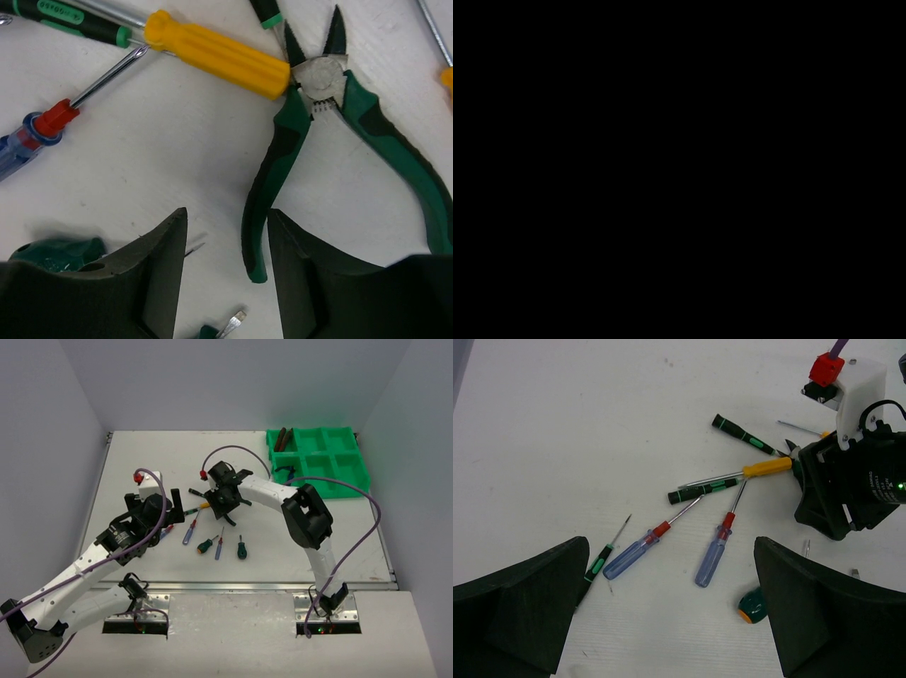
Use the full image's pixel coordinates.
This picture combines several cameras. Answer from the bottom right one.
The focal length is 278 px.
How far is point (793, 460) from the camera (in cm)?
38.1
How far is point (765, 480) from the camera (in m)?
0.385
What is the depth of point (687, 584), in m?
0.353
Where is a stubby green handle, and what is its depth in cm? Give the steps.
Pixel: (752, 605)
Edges: (747, 593), (756, 623)
Apparent size = √((756 - 747)² + (623 - 593)²) = 31 px
Actual size ≈ 3.6 cm
Depth = focal length × actual size / apparent size = 278 × 3.6 / 31 = 32.3 cm
